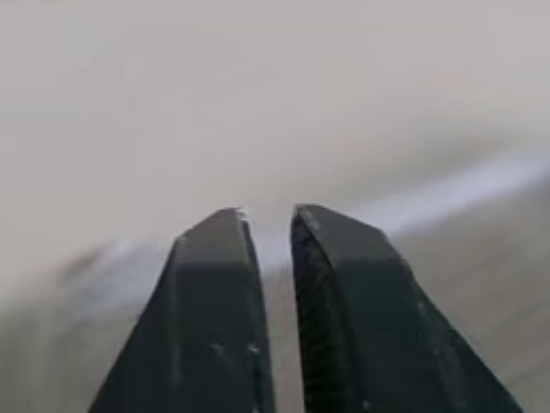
Which has the lower depth value, pixel (512, 236) or pixel (317, 384)?
a. pixel (317, 384)
b. pixel (512, 236)

a

What's the z-distance of pixel (396, 396) from the camera?
a. 22 cm
b. 7 cm
c. 12 cm

b

What's the camera depth reading for pixel (369, 268)?
a. 33 cm
b. 13 cm
c. 20 cm
d. 8 cm

d

what depth is pixel (403, 349) at
a. 7 cm
b. 4 cm

a

